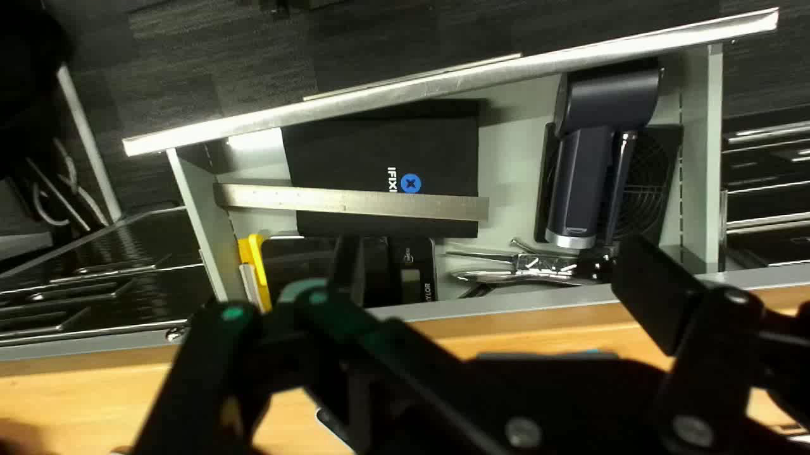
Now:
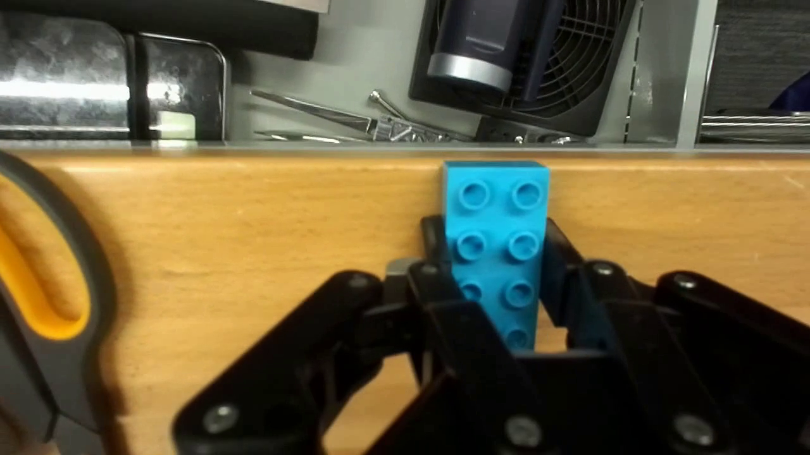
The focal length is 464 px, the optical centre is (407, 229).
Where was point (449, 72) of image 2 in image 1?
[557, 243]
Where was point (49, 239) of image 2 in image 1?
hidden
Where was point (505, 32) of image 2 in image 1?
[588, 220]
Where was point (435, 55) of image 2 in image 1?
[548, 230]
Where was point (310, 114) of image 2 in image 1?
[478, 257]
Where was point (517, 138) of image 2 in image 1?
[605, 256]
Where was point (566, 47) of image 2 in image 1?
[631, 201]
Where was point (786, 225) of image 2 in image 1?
hidden
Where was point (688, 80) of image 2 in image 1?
[705, 238]
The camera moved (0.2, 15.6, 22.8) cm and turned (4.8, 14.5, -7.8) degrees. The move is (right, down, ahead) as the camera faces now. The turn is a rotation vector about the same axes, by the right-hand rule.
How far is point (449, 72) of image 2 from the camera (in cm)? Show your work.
In image 1: (557, 243)
Lens distortion: small
Without the rotation = (557, 243) rotated by (-4.8, -14.5, 7.8) degrees = (430, 292)
Disparity in y = 292 - 72 = 220 px
Pixels from centre = 292 - 229 = 63 px
Depth = (focal length * move down - pixels from centre * move ahead) / disparity = (464 * 15.6 - 63 * 22.8) / 220 = (7238.4 - 1436.4) / 220 = 5802 / 220 = 26.4 cm
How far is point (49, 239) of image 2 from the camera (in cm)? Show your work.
In image 1: hidden, so can't triangulate
Depth ≈ 17.2 cm
